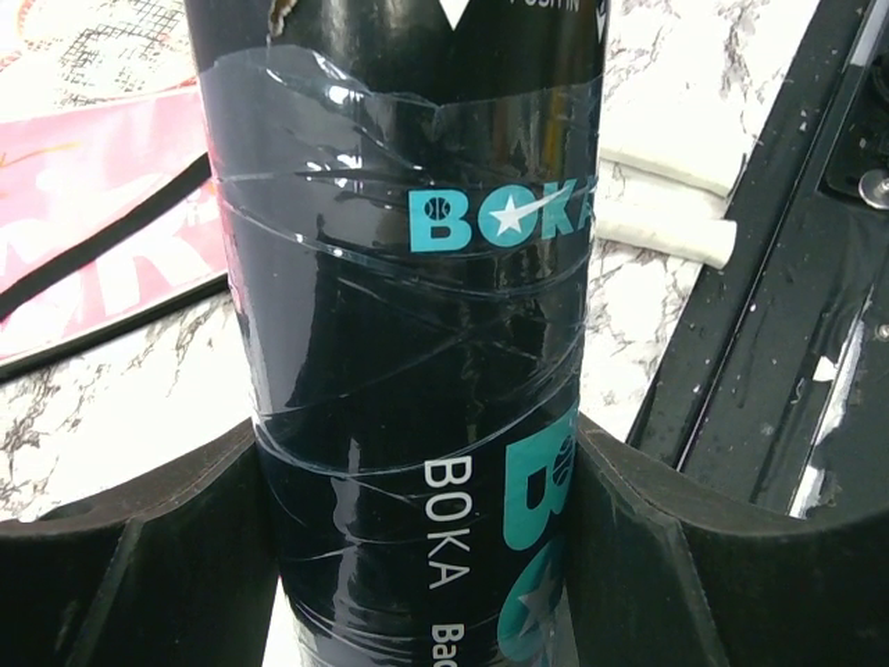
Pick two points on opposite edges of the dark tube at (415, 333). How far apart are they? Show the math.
Physical size ≈ 6.0 cm
Opposite edges: (242, 333), (582, 333)
Apparent size = 582 − 242 = 340 px
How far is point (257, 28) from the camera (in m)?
0.071
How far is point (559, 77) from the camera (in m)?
0.076
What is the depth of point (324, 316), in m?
0.081
